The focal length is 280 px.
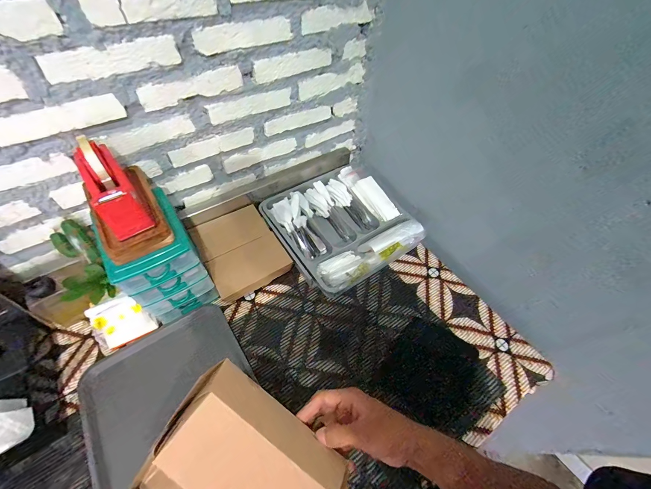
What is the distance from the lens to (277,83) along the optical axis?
624mm

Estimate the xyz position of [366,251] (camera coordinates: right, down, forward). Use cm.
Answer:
(10.8, 1.8, 72.4)

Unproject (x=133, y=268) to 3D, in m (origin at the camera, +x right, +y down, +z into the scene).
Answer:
(-0.333, 0.042, 0.479)

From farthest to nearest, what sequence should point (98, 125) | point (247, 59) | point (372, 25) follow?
1. point (372, 25)
2. point (247, 59)
3. point (98, 125)

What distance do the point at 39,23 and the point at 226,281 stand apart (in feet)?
1.635

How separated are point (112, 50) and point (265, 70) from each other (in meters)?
0.267

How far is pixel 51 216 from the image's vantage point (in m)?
0.547

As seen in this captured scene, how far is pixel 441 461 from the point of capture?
0.329m

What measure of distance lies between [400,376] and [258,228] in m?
0.482

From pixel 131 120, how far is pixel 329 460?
0.626m

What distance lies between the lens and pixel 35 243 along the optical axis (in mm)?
557

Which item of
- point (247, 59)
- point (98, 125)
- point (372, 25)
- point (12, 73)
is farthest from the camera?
point (372, 25)

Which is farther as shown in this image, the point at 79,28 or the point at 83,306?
the point at 83,306

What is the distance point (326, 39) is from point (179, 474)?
78.1 centimetres

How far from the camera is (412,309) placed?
662 mm

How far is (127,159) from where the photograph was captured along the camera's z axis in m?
0.552

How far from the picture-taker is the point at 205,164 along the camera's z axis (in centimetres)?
66.0

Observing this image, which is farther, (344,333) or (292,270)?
(292,270)

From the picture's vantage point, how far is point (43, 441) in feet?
1.616

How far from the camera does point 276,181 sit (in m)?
0.853

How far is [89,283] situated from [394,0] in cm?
88.6

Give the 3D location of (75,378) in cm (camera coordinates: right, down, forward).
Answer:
(-50.0, 26.8, 55.4)
